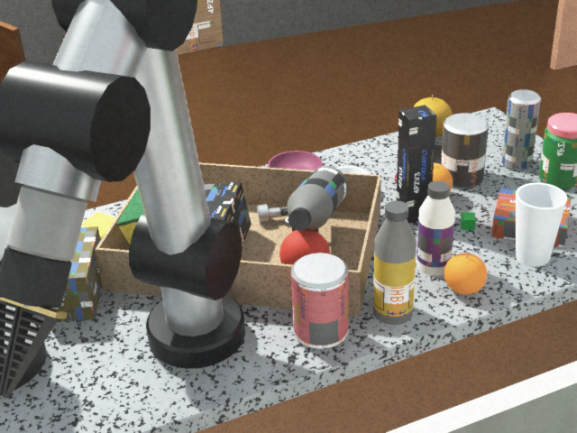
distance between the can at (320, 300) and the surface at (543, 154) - 56.6 cm
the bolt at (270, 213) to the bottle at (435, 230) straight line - 29.0 cm
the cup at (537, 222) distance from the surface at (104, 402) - 64.5 cm
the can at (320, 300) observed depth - 110.9 cm
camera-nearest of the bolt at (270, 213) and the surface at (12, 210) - the surface at (12, 210)
